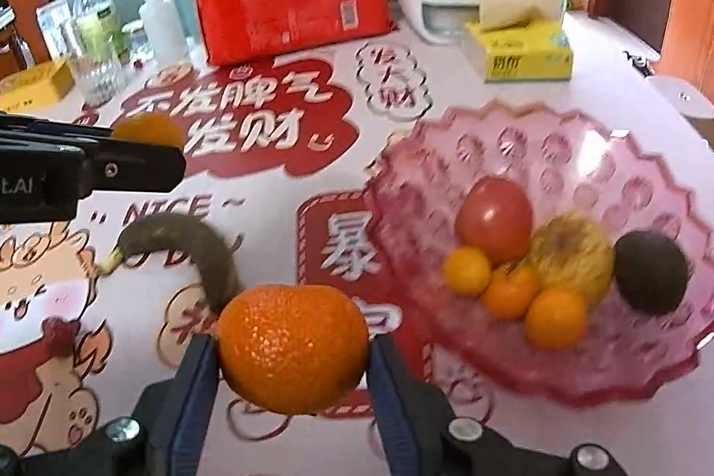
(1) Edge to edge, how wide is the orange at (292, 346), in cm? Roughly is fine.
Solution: 4cm.
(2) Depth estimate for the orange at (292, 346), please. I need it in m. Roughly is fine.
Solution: 0.10m.
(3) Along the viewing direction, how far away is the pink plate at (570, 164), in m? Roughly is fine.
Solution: 0.33m.
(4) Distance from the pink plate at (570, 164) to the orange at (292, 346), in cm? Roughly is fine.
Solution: 35cm.
